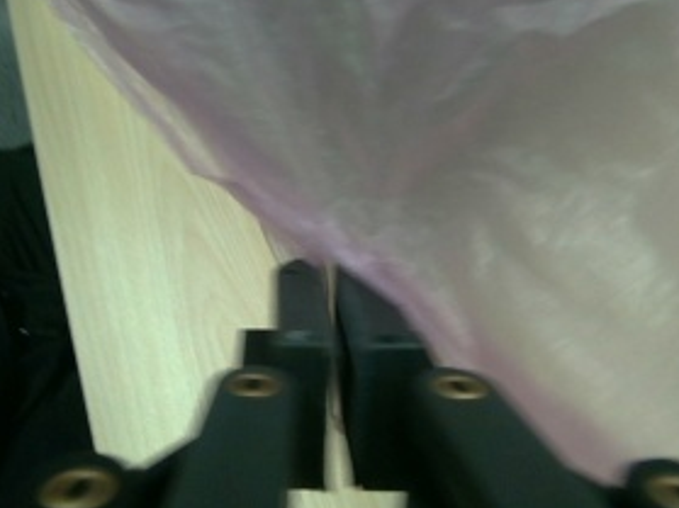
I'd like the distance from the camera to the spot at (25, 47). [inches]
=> 12.3in
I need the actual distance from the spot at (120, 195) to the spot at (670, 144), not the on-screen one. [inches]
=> 10.8in
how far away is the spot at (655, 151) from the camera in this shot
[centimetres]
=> 27.2cm
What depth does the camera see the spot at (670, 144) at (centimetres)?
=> 27.5cm
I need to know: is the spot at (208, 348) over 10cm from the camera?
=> yep
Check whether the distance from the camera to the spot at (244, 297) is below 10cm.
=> nope
